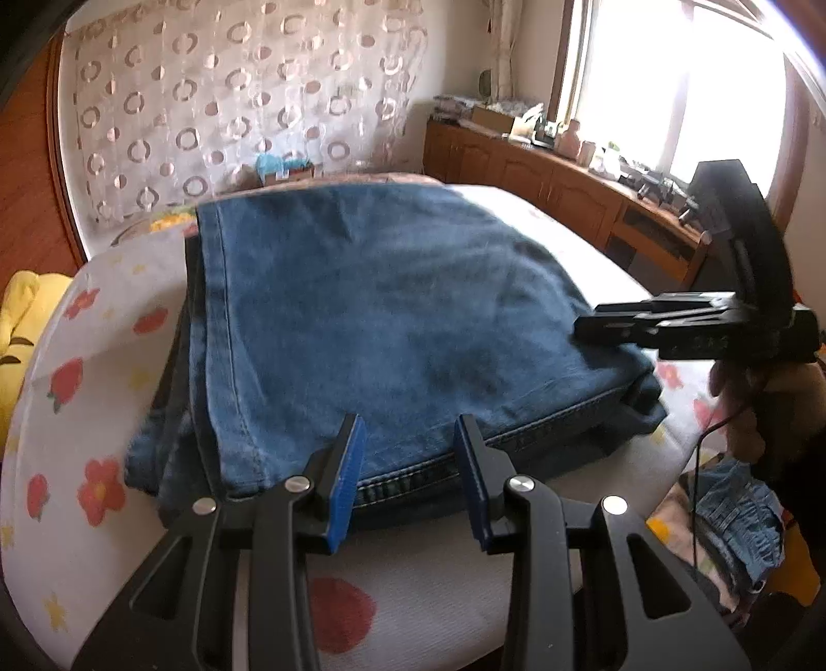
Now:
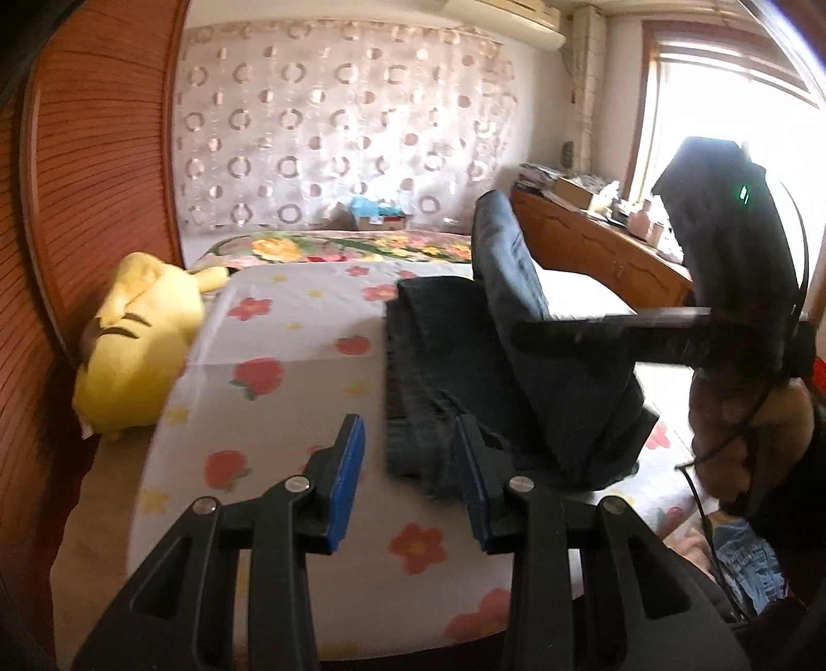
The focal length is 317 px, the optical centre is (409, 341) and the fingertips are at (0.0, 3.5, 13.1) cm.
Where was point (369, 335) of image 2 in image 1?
[170, 304]
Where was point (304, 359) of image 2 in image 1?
[104, 351]
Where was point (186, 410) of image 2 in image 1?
[18, 436]
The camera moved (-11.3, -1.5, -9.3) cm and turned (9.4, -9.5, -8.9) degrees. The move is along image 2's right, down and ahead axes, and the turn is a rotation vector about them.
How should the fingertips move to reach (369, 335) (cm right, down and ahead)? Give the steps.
Same point in image 1: (170, 304)
Lens distortion: too large to triangulate
Depth by eye ~ 33.5 cm
Right of the camera = (x - centre x) * depth / focal length = (369 - 409) * 33.5 / 317 = -4.2 cm
Down from the camera = (y - centre y) * depth / focal length = (335 - 341) * 33.5 / 317 = -0.6 cm
Offset = (right, down, depth) - fingertips = (-4.2, -0.6, 33.5) - (0.0, 3.5, 13.1) = (-4.2, -4.1, 20.4) cm
Between the fingers? no
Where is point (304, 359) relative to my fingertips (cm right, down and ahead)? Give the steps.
Same point in image 1: (104, 351)
Lens distortion: too large to triangulate
Depth by eye ~ 29.1 cm
Right of the camera ~ -10.0 cm
Down from the camera ~ 1.7 cm
Offset = (right, down, depth) - fingertips = (-10.0, 1.7, 29.1) - (0.0, 3.5, 13.1) = (-10.0, -1.8, 16.0) cm
Between the fingers? no
